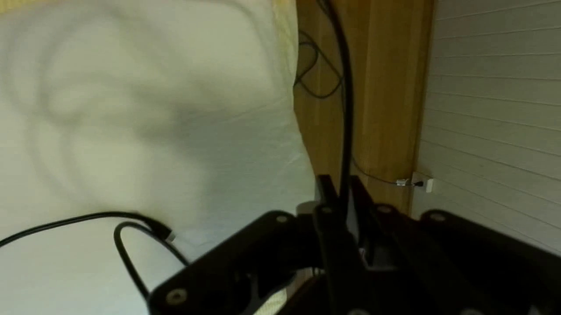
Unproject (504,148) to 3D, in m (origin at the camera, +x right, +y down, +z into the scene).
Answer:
(0.833, -0.045, 1.211)

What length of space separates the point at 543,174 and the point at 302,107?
0.889 m

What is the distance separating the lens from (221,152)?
331mm

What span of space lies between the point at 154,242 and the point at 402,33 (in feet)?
4.865

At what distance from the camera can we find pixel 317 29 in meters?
1.335

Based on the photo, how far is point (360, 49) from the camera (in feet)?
4.672

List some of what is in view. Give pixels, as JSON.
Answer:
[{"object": "black cable", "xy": [348, 100]}]

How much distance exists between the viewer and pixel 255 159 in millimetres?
348

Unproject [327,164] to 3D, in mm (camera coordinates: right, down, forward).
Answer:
(213, 21, 1523)

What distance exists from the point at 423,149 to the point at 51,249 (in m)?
1.643

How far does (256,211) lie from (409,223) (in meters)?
0.259

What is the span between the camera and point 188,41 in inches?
12.13

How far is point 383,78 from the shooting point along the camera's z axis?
1500 millimetres

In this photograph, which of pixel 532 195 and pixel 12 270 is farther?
pixel 532 195

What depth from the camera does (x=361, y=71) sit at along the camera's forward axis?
4.768 feet

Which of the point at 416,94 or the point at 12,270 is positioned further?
the point at 416,94

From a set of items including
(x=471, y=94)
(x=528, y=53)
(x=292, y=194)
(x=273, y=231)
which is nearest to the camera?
(x=273, y=231)

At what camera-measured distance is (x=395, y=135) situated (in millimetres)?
1606
